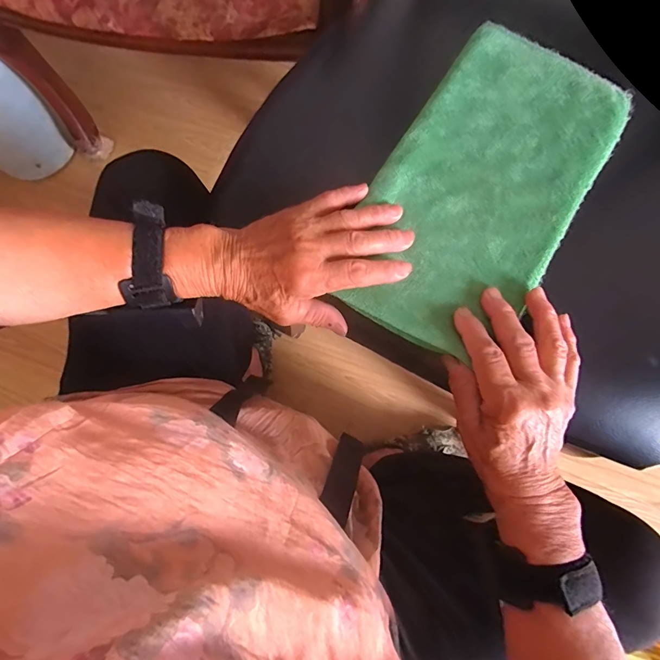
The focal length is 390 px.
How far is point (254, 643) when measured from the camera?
0.591 ft

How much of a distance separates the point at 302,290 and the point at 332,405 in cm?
55.5

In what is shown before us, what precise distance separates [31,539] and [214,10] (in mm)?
593

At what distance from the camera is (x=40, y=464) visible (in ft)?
0.597

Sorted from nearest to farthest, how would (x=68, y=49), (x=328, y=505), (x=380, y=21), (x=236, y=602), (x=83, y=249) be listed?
(x=236, y=602), (x=83, y=249), (x=328, y=505), (x=380, y=21), (x=68, y=49)

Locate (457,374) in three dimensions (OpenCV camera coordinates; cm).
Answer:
(9.8, 3.4, 29.8)

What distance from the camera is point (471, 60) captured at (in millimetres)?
364

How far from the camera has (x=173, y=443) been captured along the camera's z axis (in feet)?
0.787

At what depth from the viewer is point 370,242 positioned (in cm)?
30.5

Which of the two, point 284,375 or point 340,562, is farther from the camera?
point 284,375

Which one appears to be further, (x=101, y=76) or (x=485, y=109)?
(x=101, y=76)

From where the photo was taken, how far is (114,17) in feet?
1.658

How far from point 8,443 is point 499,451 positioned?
28.5 centimetres

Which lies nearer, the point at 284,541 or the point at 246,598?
the point at 246,598

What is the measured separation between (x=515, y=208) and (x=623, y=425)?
0.203 metres

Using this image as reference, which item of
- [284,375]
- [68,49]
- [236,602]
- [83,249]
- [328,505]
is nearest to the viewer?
[236,602]

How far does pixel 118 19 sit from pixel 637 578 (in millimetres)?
857

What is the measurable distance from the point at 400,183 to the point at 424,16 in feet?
0.968

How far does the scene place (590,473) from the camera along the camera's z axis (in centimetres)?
79.4

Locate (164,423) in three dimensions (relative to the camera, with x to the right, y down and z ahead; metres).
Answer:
(-0.107, 0.060, 0.250)

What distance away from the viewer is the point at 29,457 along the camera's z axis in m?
0.181

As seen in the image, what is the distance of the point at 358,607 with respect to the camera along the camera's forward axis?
0.723 ft

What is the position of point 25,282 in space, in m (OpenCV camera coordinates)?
(-0.203, -0.032, 0.259)
